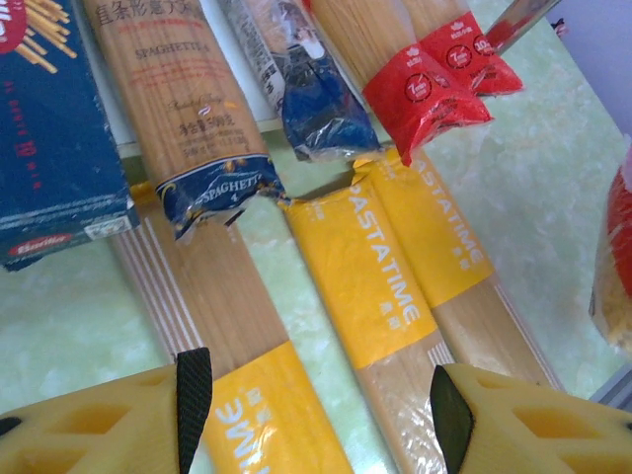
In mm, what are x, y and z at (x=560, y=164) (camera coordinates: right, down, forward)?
(319, -94, 502)

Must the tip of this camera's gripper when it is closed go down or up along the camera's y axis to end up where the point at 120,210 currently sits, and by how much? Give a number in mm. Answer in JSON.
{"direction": "up", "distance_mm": 43}

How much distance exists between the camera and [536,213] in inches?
17.82

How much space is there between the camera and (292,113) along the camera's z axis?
25.5cm

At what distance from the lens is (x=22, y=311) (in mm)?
245

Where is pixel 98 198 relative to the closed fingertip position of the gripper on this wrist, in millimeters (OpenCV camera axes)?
(-106, -48, 91)

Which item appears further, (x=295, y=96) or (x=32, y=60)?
(x=295, y=96)

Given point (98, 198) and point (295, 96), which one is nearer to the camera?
point (98, 198)

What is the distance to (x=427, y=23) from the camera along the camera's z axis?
33.4 centimetres

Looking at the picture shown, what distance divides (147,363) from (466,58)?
0.342 metres

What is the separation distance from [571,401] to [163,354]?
0.252 meters

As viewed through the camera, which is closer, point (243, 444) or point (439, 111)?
point (243, 444)

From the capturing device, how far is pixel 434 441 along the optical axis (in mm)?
288

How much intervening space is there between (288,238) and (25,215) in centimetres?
18.9

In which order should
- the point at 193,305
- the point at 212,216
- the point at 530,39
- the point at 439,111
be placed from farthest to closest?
the point at 530,39 → the point at 439,111 → the point at 193,305 → the point at 212,216

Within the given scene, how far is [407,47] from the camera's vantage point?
28.8 centimetres

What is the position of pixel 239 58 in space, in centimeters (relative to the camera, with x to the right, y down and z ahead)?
(-5.7, -13.3, 28.9)

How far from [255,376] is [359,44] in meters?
0.261

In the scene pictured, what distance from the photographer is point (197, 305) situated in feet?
0.845

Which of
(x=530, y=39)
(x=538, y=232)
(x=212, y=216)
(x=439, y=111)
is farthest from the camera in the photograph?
(x=530, y=39)

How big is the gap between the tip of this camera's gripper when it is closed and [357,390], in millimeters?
231

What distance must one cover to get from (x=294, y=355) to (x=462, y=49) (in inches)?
11.17

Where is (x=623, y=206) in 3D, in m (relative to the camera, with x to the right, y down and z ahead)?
(0.199, -0.019, 0.249)

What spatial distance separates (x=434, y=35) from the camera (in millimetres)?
331

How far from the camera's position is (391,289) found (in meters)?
0.315

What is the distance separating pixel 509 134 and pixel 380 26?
0.873 feet

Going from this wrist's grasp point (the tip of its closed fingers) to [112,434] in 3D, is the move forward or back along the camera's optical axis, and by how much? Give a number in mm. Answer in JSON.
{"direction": "back", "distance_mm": 36}
